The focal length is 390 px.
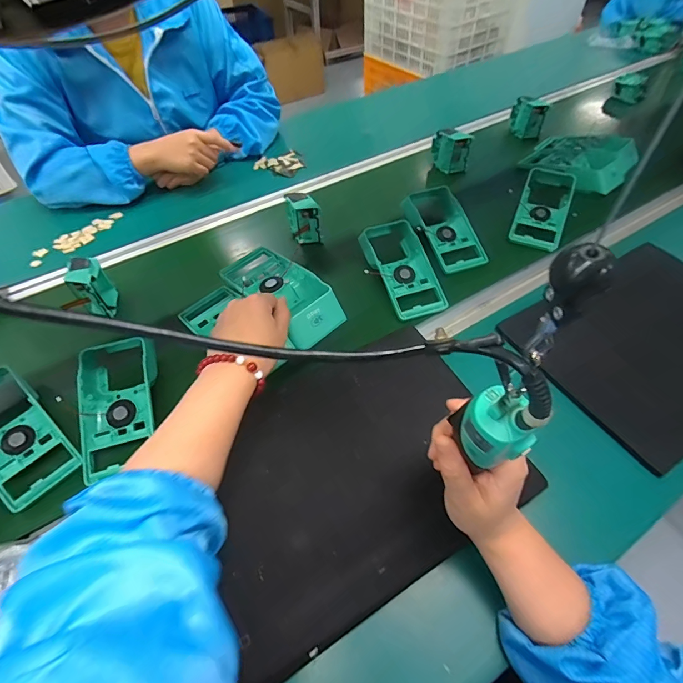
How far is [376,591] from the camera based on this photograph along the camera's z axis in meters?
0.347

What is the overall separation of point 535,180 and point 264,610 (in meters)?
0.815

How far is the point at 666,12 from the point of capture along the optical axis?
3.788 ft

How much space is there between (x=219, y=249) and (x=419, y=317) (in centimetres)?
78.1

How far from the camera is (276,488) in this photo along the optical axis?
40.5 centimetres

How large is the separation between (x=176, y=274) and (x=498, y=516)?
105.0cm

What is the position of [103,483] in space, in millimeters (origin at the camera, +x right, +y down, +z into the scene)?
(-156, 93, 256)

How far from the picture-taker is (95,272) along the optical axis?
573 millimetres

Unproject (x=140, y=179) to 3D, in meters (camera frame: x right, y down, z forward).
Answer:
(-0.397, -0.319, 0.771)

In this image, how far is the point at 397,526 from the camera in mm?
387

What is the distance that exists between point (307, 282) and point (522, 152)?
729mm

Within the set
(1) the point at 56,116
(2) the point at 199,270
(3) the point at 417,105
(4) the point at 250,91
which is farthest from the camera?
(3) the point at 417,105

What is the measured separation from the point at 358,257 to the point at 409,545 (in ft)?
1.478

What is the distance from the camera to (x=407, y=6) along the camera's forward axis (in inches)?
68.88

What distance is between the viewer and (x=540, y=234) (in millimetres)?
669

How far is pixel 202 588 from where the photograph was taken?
0.216 m

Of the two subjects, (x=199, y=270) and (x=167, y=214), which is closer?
(x=167, y=214)

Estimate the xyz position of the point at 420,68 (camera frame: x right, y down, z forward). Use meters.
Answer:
(0.383, -1.322, 1.888)

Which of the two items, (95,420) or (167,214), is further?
(167,214)

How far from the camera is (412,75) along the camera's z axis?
6.374 feet

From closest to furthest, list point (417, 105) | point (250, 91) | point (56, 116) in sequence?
point (56, 116) < point (250, 91) < point (417, 105)

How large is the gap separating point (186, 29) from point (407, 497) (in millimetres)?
953

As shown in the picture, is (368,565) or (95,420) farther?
(95,420)
